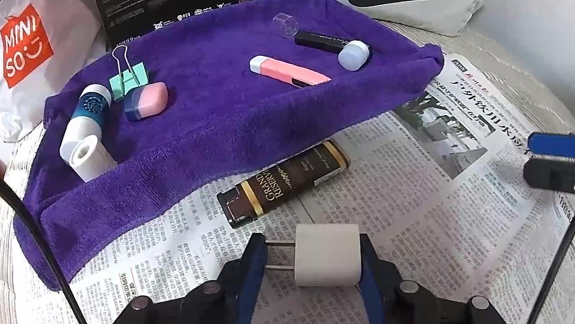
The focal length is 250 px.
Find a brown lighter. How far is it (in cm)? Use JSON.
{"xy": [283, 183], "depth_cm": 13.6}
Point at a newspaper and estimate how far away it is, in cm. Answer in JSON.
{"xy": [434, 203], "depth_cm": 14.2}
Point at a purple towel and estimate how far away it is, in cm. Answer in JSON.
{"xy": [216, 122], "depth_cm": 12.3}
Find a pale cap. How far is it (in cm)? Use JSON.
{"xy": [353, 55], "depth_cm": 19.6}
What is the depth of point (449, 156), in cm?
16.4
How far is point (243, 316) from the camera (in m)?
0.07
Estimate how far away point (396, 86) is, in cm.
16.9
